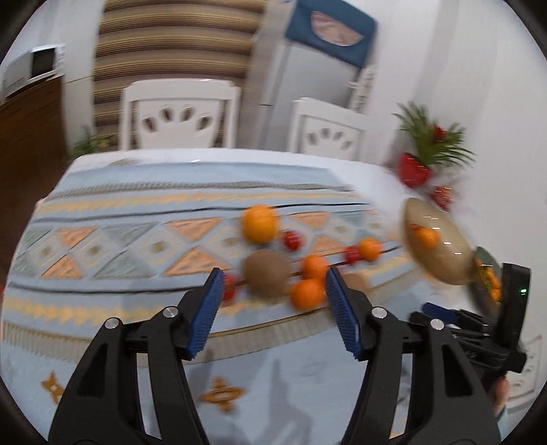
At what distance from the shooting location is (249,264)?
23.0 cm

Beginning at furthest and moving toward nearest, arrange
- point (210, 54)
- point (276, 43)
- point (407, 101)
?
point (210, 54) → point (276, 43) → point (407, 101)

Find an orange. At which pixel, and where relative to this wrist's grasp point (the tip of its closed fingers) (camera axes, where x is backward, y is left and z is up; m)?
[308, 293], offset (-0.092, -0.039, -0.047)

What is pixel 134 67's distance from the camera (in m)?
1.008

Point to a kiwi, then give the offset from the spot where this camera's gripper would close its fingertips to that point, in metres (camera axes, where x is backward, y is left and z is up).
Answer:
(267, 277), offset (-0.093, 0.006, -0.028)

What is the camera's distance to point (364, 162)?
88.8 centimetres

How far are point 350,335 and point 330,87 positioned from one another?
4.251 feet

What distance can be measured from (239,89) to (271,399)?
1.799m

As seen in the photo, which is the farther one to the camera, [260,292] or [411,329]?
[260,292]

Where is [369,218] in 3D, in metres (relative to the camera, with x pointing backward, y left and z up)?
(-0.424, -0.207, 0.002)

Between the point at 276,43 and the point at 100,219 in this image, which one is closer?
the point at 100,219

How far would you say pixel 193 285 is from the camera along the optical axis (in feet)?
0.748

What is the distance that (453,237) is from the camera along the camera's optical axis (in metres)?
0.429

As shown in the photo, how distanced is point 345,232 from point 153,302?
323 millimetres

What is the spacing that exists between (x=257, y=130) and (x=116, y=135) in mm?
1147

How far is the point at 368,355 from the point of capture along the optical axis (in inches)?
2.43

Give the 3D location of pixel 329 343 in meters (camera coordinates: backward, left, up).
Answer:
(-0.213, -0.066, -0.146)

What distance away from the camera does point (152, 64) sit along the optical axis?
3.459 feet

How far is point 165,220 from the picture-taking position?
0.284 m
